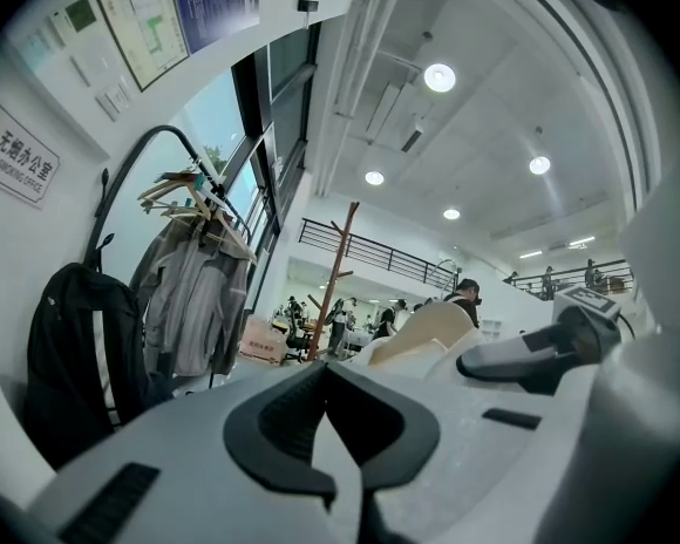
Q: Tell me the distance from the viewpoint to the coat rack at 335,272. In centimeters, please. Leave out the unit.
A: 84.5
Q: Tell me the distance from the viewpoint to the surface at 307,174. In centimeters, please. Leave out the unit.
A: 426.5
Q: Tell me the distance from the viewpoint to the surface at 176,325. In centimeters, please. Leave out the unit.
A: 62.1
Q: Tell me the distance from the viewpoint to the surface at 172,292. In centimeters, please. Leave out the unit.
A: 61.6
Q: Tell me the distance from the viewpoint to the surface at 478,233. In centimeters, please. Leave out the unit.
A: 580.2
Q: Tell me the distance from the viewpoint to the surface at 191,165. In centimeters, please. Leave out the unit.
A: 45.8
